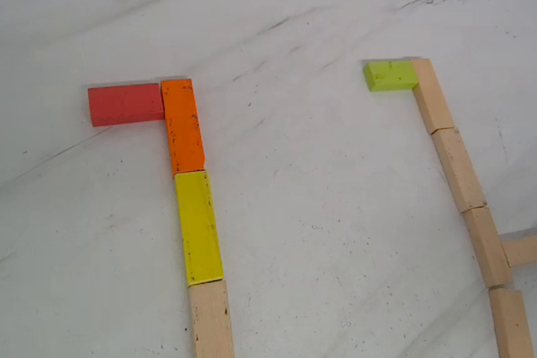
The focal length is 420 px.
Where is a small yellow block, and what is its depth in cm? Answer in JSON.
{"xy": [197, 215], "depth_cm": 35.3}
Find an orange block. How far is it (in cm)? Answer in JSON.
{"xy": [184, 136], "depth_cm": 37.5}
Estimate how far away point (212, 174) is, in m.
0.39
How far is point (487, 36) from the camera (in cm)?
58.7
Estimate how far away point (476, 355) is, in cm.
40.1
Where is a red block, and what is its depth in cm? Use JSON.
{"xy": [117, 103], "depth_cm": 36.9}
